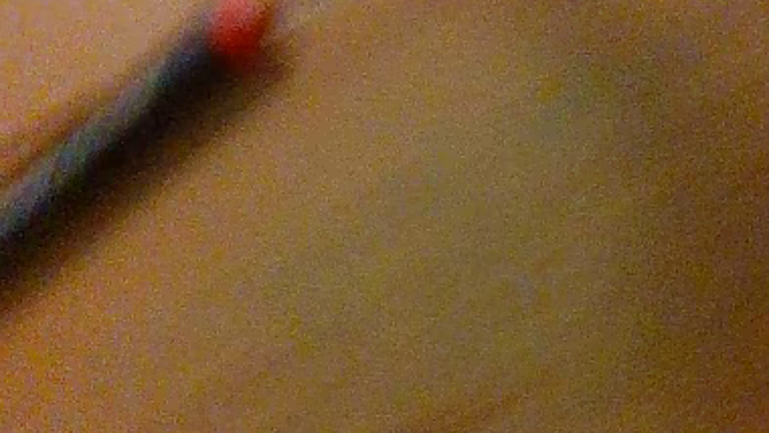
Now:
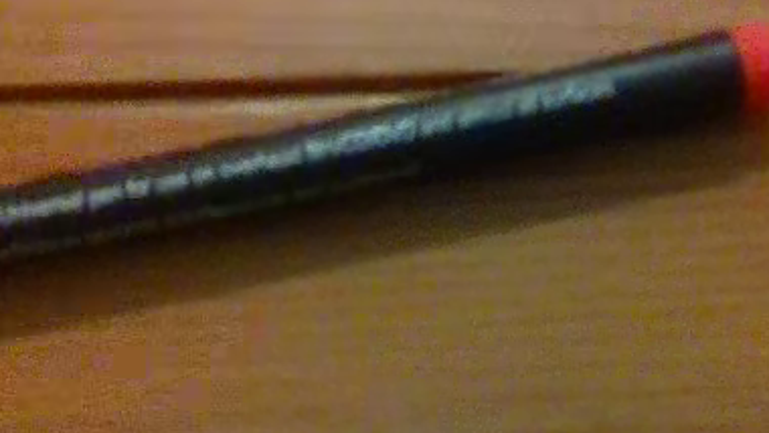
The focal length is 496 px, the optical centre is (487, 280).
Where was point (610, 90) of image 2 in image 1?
moved
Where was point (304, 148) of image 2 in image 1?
moved
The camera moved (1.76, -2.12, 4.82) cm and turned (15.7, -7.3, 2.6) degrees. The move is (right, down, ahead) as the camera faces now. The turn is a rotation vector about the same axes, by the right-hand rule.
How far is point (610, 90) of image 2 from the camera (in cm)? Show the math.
Same point in image 1: it moved, so can't triangulate
Depth ≈ 7.3 cm
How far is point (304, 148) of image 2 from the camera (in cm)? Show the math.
Same point in image 1: it moved, so can't triangulate
Depth ≈ 7.2 cm
